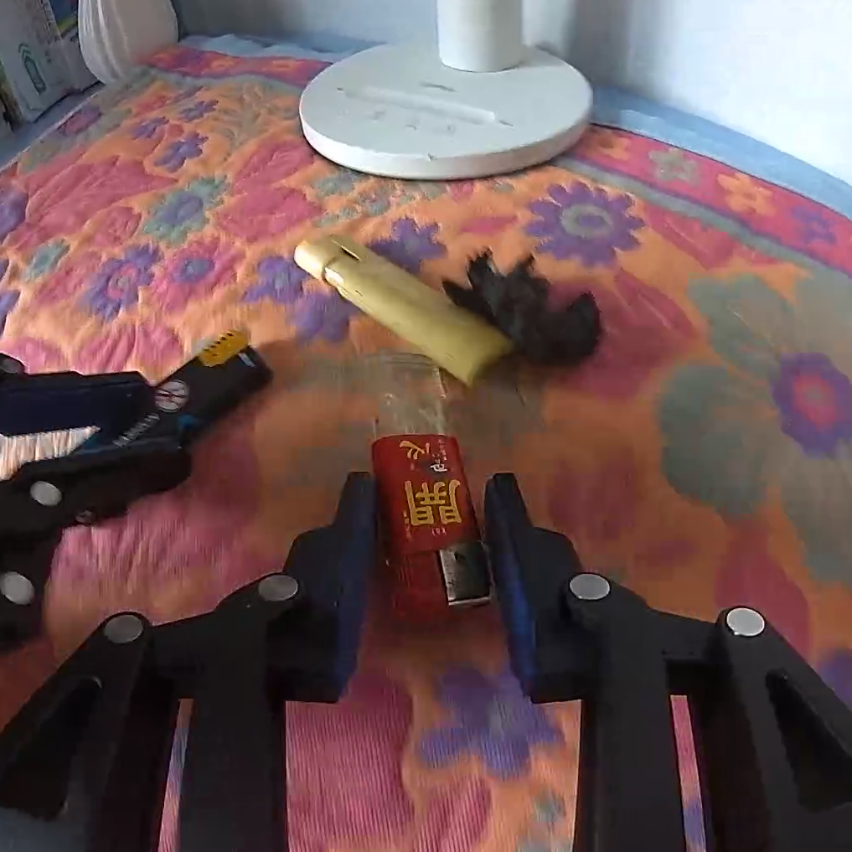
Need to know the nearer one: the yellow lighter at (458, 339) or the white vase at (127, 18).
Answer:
The yellow lighter.
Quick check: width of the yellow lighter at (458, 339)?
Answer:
2 cm.
